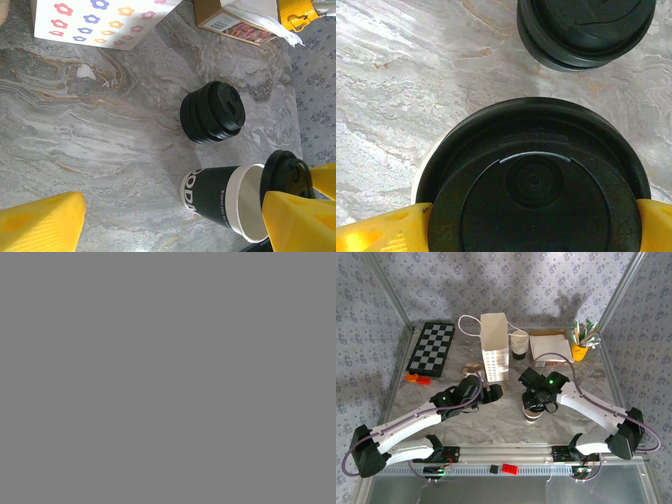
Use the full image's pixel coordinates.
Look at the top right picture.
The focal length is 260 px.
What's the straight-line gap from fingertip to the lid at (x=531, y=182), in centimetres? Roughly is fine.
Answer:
2
